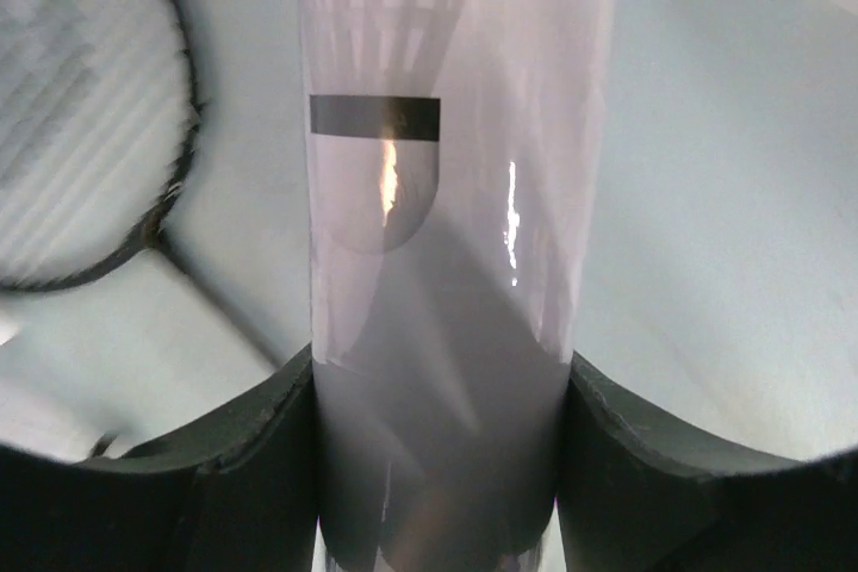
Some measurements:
Question: From the camera's view, which side of the tube at 455,84 faces away from the racket at 73,107, right or left, so a sideways reach there won't hit the racket at 73,107?
Answer: right

Question: With the camera's leftward direction counted as positive, is the sideways correction the gripper needs to line up with the racket at 73,107 negative or positive?
Answer: positive

